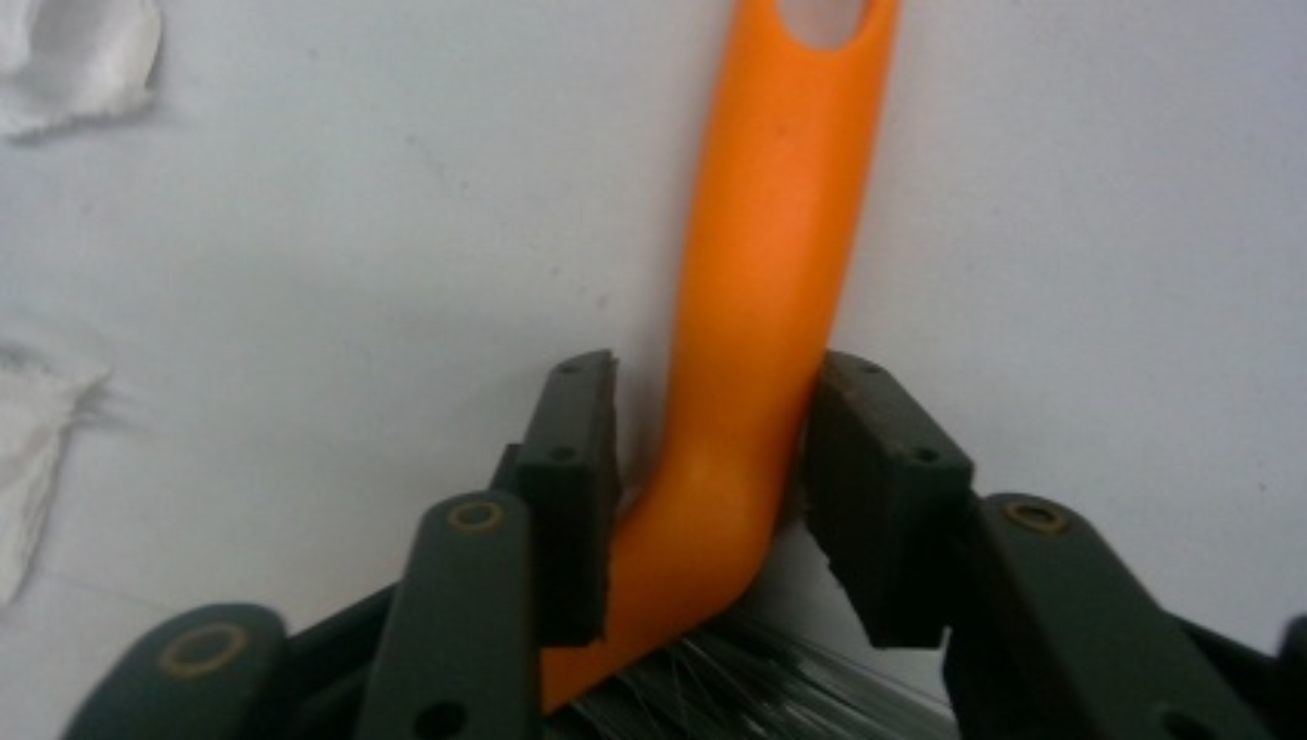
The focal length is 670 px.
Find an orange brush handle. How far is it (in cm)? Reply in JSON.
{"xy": [790, 131], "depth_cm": 9.2}
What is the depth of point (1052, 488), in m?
0.11
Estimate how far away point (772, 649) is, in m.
0.11
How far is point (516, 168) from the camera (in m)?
0.11
